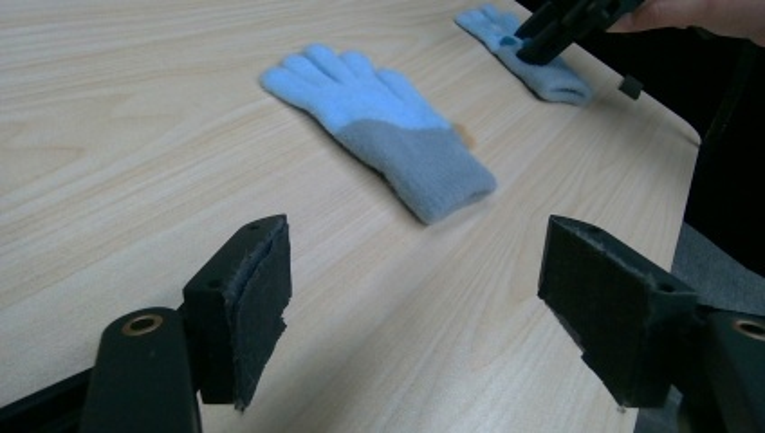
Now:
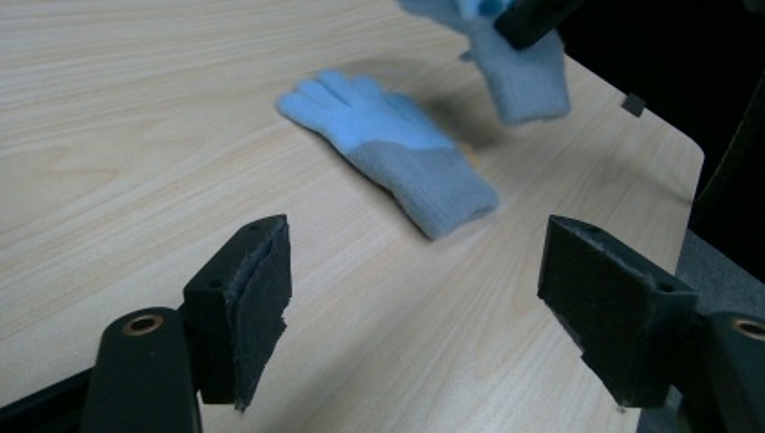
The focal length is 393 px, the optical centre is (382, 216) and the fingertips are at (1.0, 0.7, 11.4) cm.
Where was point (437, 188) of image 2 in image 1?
[432, 171]
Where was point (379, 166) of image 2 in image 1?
[371, 147]
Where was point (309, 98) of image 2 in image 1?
[295, 73]
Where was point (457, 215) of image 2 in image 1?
[453, 199]
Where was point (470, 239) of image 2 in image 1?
[465, 223]
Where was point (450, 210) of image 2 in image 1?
[445, 193]
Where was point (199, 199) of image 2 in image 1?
[175, 180]
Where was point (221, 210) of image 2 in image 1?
[199, 192]
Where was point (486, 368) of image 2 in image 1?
[482, 360]
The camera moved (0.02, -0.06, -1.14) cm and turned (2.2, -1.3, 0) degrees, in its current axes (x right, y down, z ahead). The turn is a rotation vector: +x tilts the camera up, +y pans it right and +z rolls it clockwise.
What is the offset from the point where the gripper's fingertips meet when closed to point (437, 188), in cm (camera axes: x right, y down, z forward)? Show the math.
In image 1: (432, 171)
Lens distortion: small
Corrected for the turn = (432, 171) rotated by (-2.2, 1.3, 0) degrees = (441, 186)
Disparity in x = 441 - 437 = 4 px, too small to triangulate
Depth by eye ≈ 20.2 cm
Right of the camera = (x - centre x) * depth / focal length = (437 - 382) * 20.2 / 393 = 2.8 cm
Down from the camera = (y - centre y) * depth / focal length = (188 - 216) * 20.2 / 393 = -1.4 cm
From the fingertips = (right, down, depth) - fingertips = (2.8, -1.4, 20.2) - (1.0, 0.7, 11.4) = (1.8, -2.1, 8.8) cm
Between the fingers? no
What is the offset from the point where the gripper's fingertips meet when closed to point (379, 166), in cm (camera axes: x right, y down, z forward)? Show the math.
In image 1: (371, 147)
Lens distortion: small
Corrected for the turn = (371, 147) rotated by (-2.2, 1.3, 0) degrees = (380, 162)
Disparity in y = 162 - 166 = -4 px, too small to triangulate
Depth by eye ≈ 20.3 cm
Right of the camera = (x - centre x) * depth / focal length = (379 - 382) * 20.3 / 393 = -0.2 cm
Down from the camera = (y - centre y) * depth / focal length = (166 - 216) * 20.3 / 393 = -2.6 cm
From the fingertips = (right, down, depth) - fingertips = (-0.2, -2.6, 20.3) - (1.0, 0.7, 11.4) = (-1.2, -3.3, 8.9) cm
Between the fingers? no
